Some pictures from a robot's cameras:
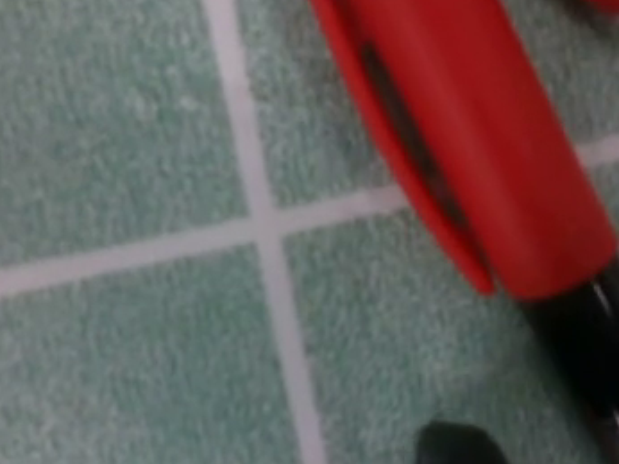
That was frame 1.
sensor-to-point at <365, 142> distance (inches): 4.1
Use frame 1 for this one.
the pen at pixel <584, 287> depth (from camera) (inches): 4.0
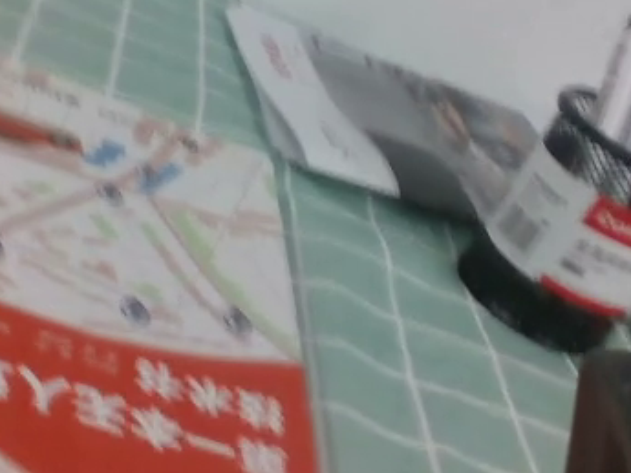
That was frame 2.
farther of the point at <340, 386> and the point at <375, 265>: point at <375, 265>
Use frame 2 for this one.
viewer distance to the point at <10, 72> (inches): 18.4
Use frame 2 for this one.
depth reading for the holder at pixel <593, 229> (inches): 20.3
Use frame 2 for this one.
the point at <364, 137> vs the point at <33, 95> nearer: point at <33, 95>
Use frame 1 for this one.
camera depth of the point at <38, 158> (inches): 4.0
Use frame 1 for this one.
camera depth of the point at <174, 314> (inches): 4.1
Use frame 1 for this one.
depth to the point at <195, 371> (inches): 4.1
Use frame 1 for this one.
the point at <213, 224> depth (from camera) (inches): 4.1
